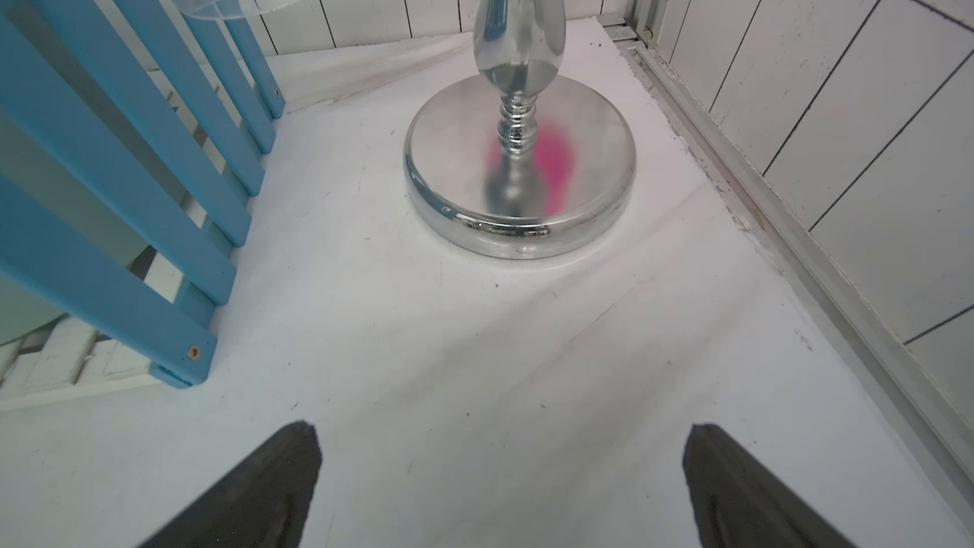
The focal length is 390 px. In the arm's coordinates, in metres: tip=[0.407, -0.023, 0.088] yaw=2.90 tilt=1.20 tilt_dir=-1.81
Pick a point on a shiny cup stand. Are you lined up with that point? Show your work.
Shiny cup stand: at (542, 155)
Going straight down, the gripper lands at: (509, 499)
Offset right in the picture ~ 0.019 m
Offset up in the picture ~ 0.156 m
Picture right, in the arm's axes = (cos(yaw), sin(yaw)) = (cos(2.90), sin(2.90)) = (-0.971, 0.239)
Picture up, in the arm's axes = (-sin(yaw), cos(yaw)) = (-0.239, -0.971)
Move = offset right * picture right + offset up * picture up = 0.019 * (-0.971, 0.239) + 0.156 * (-0.239, -0.971) = (-0.056, -0.147) m
Target = tip + move = (0.407, -0.023) + (-0.056, -0.147) = (0.351, -0.170) m
Length of the move = sqrt((-0.056)**2 + (-0.147)**2) = 0.157 m
Lined up (within 0.02 m)? 0.157 >= 0.02, so no
